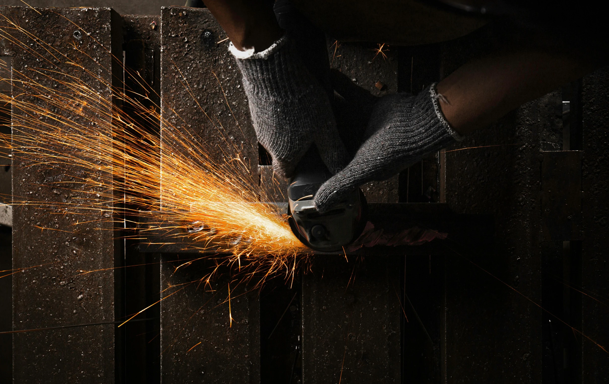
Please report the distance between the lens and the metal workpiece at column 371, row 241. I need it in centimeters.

Approximately 62.3 cm

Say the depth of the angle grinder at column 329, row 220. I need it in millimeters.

Approximately 508 mm

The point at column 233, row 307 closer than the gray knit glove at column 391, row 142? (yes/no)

No

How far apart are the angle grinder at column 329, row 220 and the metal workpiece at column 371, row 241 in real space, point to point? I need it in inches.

Approximately 5.6 in

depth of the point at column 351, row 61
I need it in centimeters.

Approximately 68.1 cm

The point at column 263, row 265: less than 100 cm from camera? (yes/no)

Yes

